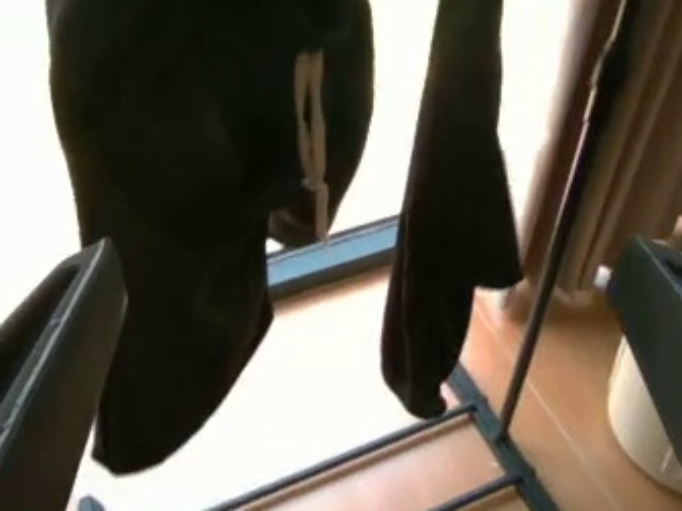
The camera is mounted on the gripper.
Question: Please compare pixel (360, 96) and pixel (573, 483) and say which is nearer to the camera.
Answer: pixel (360, 96)

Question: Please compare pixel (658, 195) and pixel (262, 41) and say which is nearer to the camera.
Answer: pixel (262, 41)

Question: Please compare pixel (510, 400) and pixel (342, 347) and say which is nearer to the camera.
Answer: pixel (510, 400)

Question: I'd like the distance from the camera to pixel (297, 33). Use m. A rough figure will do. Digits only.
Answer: 0.44

